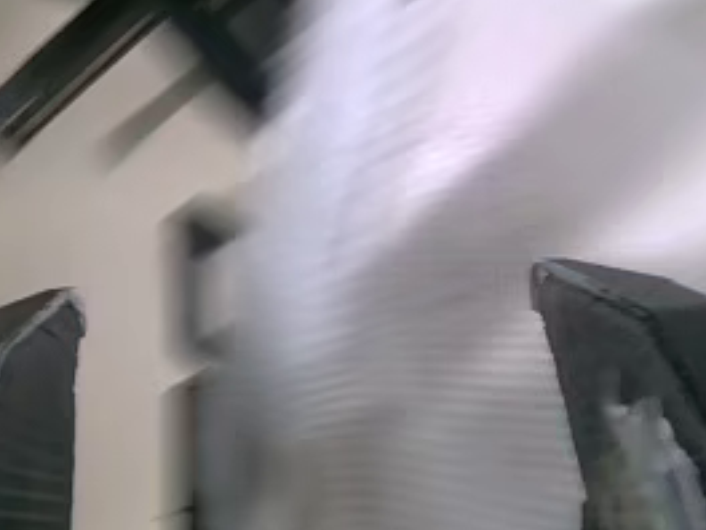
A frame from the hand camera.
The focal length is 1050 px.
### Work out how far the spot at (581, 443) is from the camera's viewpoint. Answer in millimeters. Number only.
94

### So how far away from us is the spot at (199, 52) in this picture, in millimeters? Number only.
207

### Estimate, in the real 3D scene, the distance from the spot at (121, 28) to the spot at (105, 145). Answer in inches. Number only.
3.0

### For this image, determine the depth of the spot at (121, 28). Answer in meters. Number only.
0.207

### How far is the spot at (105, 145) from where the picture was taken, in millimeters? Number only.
277

